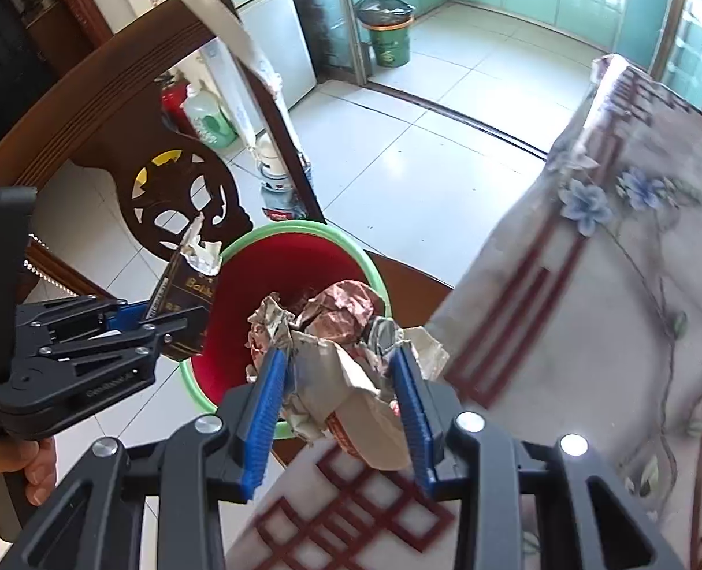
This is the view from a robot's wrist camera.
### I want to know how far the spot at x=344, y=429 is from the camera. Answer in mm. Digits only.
119

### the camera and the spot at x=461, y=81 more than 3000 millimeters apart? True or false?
false

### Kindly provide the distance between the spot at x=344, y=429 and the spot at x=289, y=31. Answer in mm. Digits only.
1682

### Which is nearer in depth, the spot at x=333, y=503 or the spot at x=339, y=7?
spot at x=333, y=503

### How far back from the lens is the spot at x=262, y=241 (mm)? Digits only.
426

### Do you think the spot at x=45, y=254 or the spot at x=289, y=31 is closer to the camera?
spot at x=45, y=254

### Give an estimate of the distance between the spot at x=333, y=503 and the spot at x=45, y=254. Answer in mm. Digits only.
406

